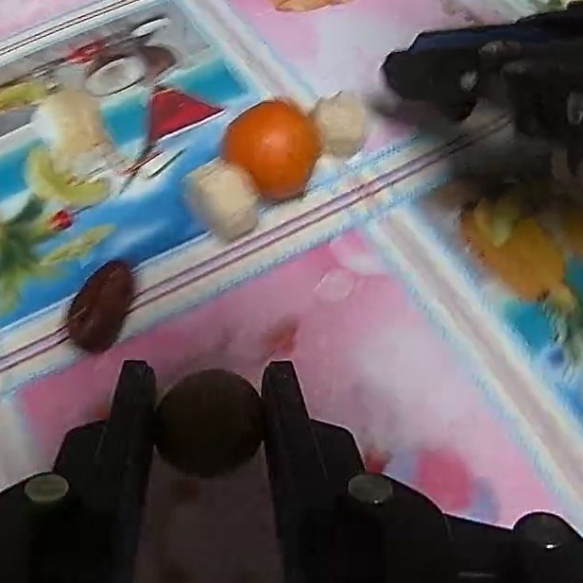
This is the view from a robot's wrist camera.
Tap the dark brown date at (96, 314) on its side nearest the orange at (274, 144). Does it scoot right or left as the camera sees it?
[1] right
[2] left
[2]
Which way, left or right, would the dark brown date at (96, 314) travel in the picture if someone kicked it straight away from the orange at (274, 144)?
[1] right
[2] left
[2]
Reading the image from its top edge downward, does the dark brown date at (96, 314) come after the orange at (274, 144)?
[1] yes
[2] no
[1]
